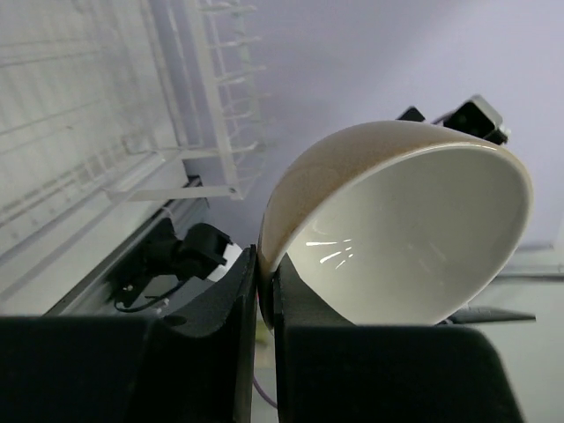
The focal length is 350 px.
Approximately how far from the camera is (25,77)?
0.417 m

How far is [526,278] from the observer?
0.822 metres

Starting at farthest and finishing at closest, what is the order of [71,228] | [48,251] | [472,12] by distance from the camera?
1. [472,12]
2. [71,228]
3. [48,251]

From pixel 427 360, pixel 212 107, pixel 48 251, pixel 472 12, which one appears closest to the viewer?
pixel 427 360

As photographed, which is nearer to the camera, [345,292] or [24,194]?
[345,292]

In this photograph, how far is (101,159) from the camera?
1.755ft

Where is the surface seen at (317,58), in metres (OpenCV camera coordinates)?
(0.075, -0.316, 0.698)

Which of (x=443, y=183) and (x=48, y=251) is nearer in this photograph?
(x=443, y=183)

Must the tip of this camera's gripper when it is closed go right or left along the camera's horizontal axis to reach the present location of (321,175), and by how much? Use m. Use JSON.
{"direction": "right", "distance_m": 0.020}

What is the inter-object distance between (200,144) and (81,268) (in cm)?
42.5

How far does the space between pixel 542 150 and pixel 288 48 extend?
0.567 metres

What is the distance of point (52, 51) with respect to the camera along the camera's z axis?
18.02 inches

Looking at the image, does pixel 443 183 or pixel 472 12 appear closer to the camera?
pixel 443 183

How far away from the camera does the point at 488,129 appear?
35.3cm

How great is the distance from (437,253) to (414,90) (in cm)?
61.5

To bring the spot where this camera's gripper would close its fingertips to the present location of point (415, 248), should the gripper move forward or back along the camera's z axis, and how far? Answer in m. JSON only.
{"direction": "forward", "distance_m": 0.034}

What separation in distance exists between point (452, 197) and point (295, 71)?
24.71 inches

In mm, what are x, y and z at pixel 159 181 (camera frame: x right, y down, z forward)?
(-246, -64, 695)

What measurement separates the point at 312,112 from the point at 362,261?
0.611 metres

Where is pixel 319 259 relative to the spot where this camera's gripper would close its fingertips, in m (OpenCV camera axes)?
(0.026, 0.007, 0.034)

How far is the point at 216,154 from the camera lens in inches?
22.65

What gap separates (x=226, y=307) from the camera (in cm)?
8.4

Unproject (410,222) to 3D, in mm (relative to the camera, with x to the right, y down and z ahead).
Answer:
(68, 5, 181)

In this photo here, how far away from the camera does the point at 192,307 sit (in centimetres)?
8.4

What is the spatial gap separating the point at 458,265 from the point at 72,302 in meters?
0.484

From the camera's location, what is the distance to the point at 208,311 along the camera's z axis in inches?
3.18

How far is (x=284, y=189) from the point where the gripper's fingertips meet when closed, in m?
0.032
